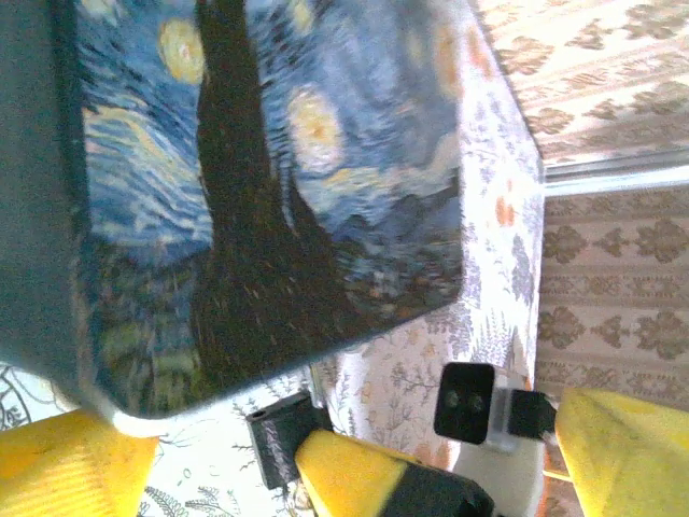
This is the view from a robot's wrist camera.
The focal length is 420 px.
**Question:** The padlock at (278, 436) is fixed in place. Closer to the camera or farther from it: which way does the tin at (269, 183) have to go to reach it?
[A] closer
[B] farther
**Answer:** B

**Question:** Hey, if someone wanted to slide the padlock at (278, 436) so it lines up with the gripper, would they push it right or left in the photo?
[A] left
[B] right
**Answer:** B

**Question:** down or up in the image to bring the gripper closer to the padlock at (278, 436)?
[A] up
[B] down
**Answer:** B

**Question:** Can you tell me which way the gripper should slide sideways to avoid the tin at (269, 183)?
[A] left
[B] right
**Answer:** B

